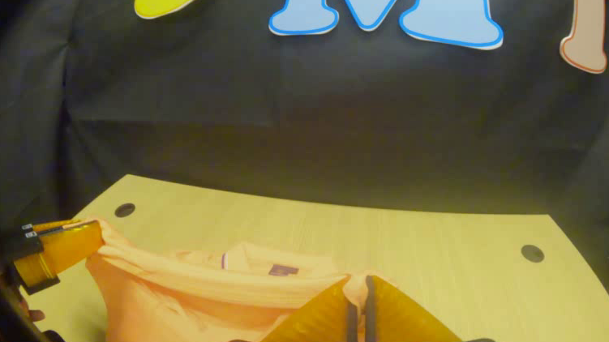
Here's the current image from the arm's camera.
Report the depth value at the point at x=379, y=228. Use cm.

approx. 42.4 cm

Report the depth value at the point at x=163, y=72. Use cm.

approx. 43.7 cm

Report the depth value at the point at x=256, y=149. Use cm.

approx. 46.4 cm

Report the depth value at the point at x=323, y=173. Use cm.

approx. 45.8 cm

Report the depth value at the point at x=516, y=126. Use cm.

approx. 31.7 cm

